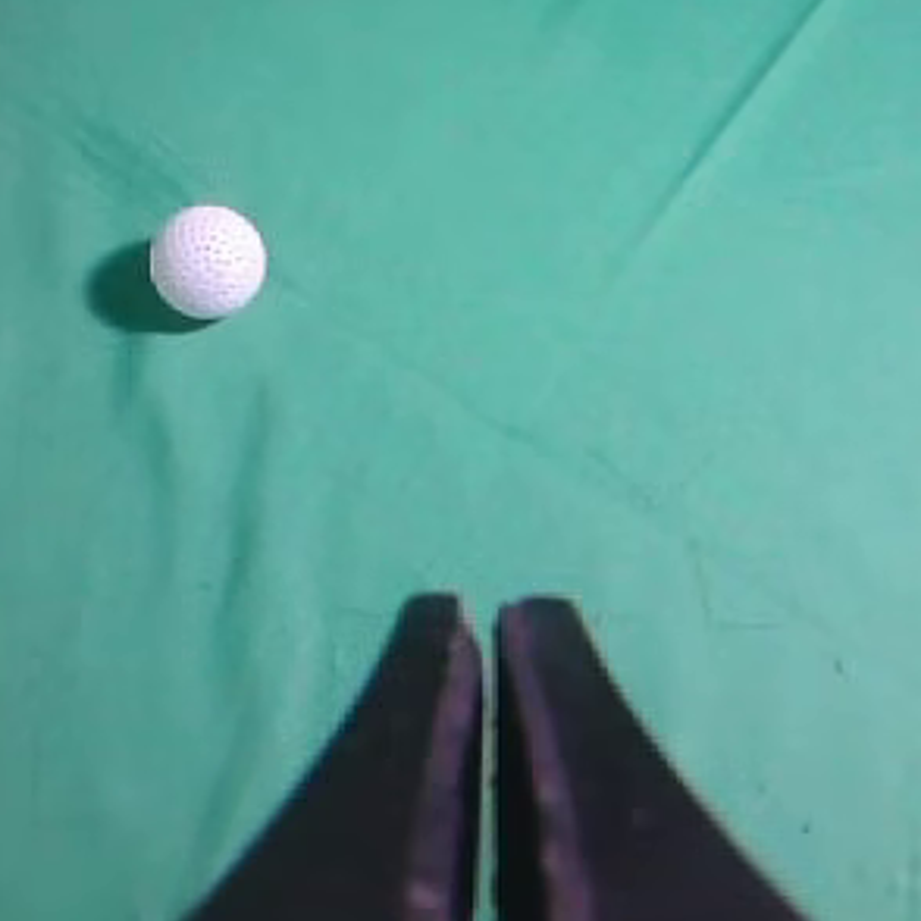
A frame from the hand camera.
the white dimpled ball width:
0.041 metres
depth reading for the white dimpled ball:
0.536 metres
